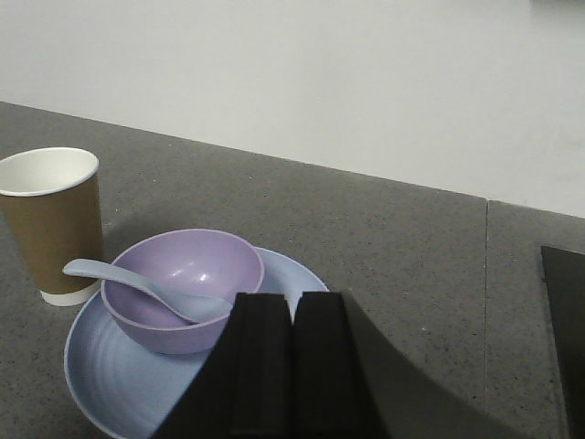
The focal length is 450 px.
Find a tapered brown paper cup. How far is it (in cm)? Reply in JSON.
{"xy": [49, 197], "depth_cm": 36.6}
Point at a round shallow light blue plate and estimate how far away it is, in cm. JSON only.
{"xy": [124, 386], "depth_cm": 34.4}
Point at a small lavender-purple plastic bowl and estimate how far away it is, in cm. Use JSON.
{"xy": [202, 261], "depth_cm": 44.5}
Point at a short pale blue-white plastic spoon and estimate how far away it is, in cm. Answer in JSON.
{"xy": [196, 308], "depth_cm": 41.2}
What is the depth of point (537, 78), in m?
0.566
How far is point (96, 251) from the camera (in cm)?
43.0
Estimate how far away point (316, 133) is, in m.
0.703
